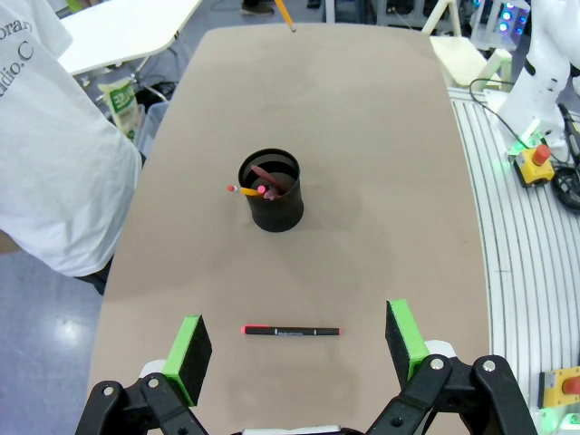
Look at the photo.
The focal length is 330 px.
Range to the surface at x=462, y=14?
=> That's 81.0 inches.
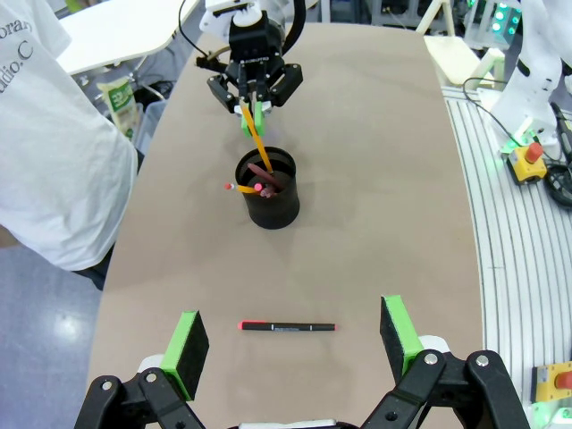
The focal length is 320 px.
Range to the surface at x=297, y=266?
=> That's 18.6 inches.
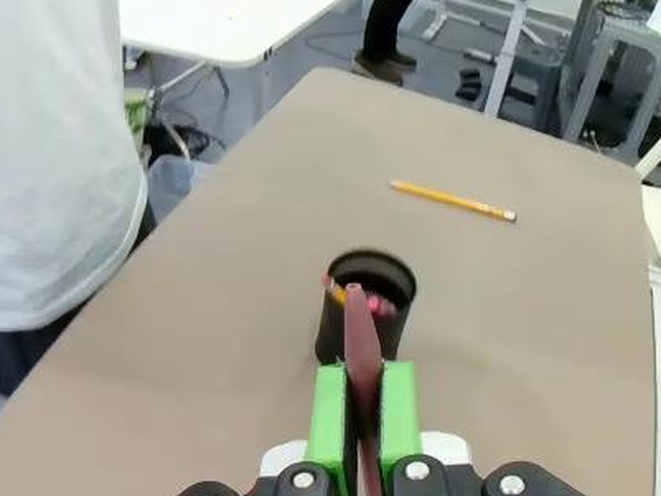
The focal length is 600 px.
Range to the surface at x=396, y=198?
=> That's 30.9 inches.
